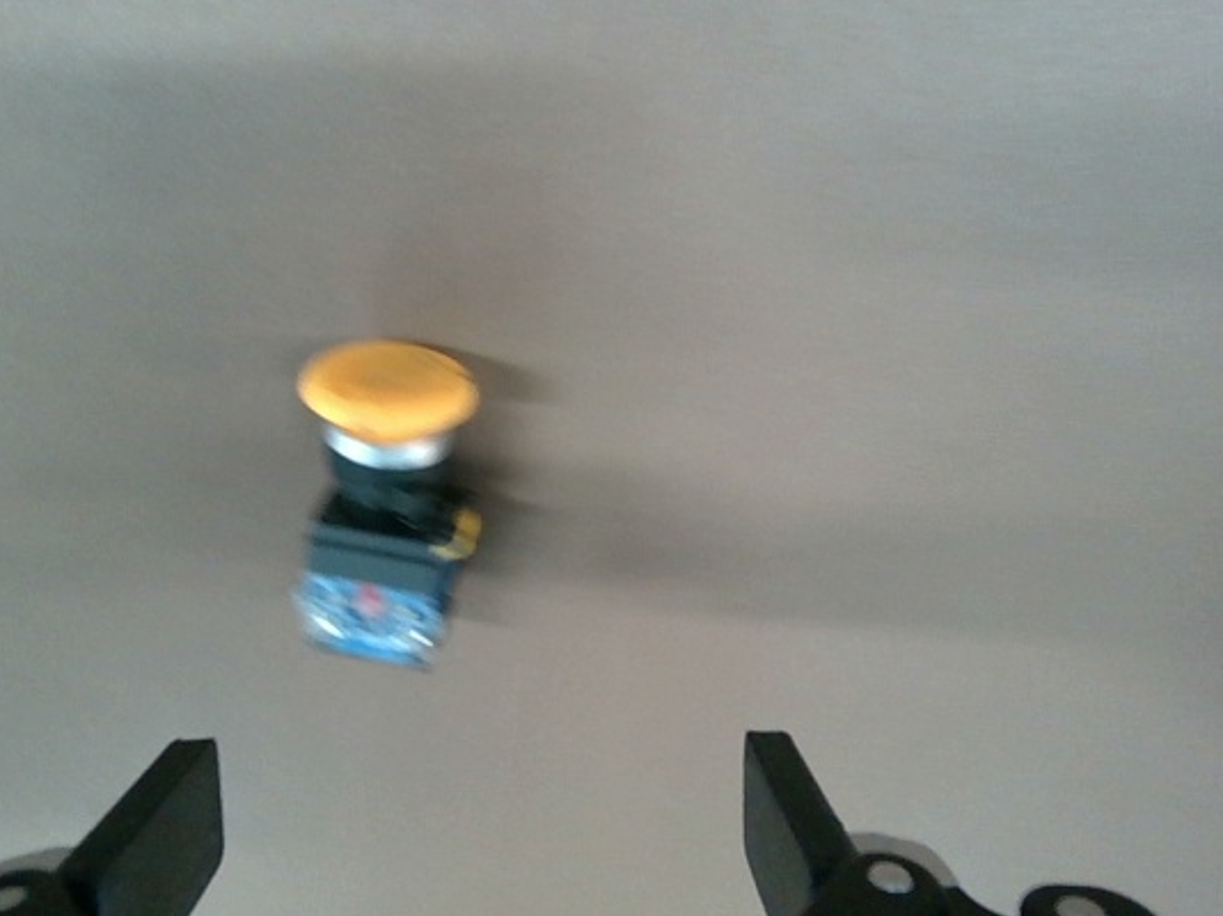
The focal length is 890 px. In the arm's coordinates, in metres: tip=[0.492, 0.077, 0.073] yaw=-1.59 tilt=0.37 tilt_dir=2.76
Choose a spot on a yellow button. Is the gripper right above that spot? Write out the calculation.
Yellow button: pixel (390, 392)
Where the gripper would land: (545, 521)
Offset right in the image ~ -0.031 m
Offset up in the image ~ 0.048 m
Image right, in the arm's axes = (cos(yaw), sin(yaw)) = (cos(-1.59), sin(-1.59)) = (-0.019, -1.000)
Image up, in the arm's axes = (-sin(yaw), cos(yaw)) = (1.000, -0.019)
Move = offset right * image right + offset up * image up = -0.031 * (-0.019, -1.000) + 0.048 * (1.000, -0.019) = (0.049, 0.030) m
Target = tip + move = (0.492, 0.077) + (0.049, 0.030) = (0.541, 0.107) m
Length of the move = sqrt(0.049**2 + 0.030**2) = 0.057 m
Lined up (within 0.02 m)? 0.057 >= 0.02, so no
